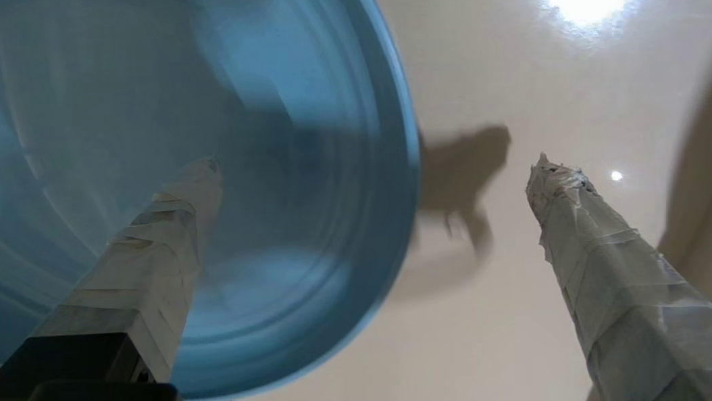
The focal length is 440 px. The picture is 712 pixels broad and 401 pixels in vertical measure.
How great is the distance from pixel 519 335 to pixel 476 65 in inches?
4.41

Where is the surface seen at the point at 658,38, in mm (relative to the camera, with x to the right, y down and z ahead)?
(83, -45, 121)

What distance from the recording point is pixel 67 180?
17.1 centimetres

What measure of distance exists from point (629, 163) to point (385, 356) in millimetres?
123

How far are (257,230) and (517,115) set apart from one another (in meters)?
0.104

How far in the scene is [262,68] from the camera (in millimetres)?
140

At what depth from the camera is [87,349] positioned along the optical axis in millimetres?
72

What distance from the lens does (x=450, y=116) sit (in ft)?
0.458

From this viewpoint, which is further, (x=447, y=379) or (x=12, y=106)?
(x=447, y=379)

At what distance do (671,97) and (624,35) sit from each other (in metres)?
0.024

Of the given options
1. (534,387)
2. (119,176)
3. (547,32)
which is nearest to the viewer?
(547,32)

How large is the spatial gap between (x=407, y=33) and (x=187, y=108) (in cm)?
7.9

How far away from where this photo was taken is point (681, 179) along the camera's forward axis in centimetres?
13.9

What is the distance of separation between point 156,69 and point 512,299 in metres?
0.155

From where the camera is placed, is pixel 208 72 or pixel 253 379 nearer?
pixel 208 72

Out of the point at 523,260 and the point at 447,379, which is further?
the point at 447,379

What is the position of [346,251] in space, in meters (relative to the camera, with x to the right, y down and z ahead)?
(-0.004, 0.019, 0.167)

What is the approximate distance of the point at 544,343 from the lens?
18.1cm

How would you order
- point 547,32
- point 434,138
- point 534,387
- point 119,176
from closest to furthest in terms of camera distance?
point 547,32 < point 434,138 < point 119,176 < point 534,387

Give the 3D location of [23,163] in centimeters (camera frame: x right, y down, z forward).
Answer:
(-13.2, -1.4, 16.7)

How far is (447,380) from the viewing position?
0.197 m

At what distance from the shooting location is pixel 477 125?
0.140 metres

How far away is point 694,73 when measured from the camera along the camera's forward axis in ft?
0.405
